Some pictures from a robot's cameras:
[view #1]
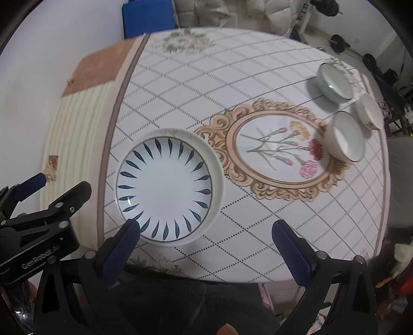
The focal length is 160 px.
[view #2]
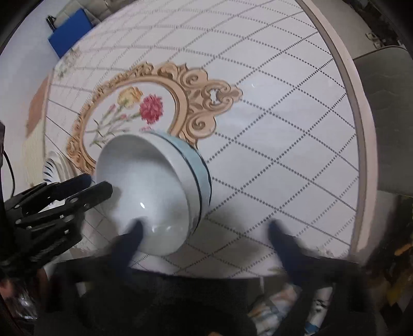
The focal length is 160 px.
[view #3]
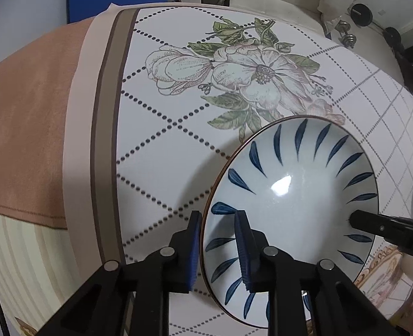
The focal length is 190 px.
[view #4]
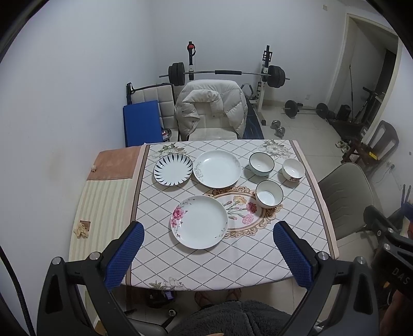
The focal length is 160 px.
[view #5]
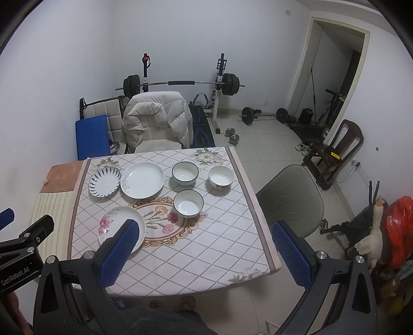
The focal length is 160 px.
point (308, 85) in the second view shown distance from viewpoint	15.2 centimeters.
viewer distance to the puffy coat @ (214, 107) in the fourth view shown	113.7 centimeters.
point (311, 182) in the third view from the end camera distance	13.5 centimeters.
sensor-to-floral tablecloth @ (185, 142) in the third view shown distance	12.9 centimeters.
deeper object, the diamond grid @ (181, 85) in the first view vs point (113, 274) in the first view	The diamond grid @ (181, 85) in the first view.
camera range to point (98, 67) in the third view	11.8 centimeters.
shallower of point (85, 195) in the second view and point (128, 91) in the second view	Point (85, 195) in the second view.
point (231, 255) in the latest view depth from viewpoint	51.3 centimeters.
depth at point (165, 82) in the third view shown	12.6 centimeters.
